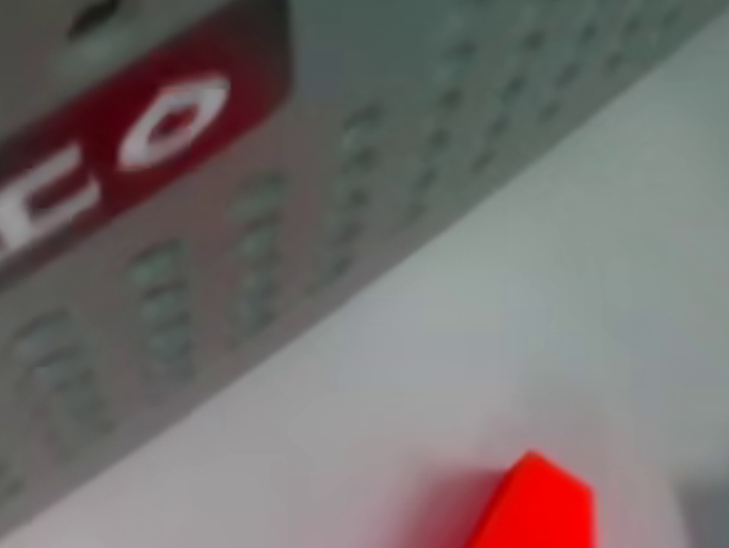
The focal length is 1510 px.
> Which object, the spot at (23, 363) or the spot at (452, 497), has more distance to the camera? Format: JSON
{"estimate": "spot at (452, 497)"}
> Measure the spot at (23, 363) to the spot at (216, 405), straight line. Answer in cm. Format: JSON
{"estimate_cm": 7.4}
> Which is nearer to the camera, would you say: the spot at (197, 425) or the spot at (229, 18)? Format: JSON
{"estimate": "spot at (229, 18)"}
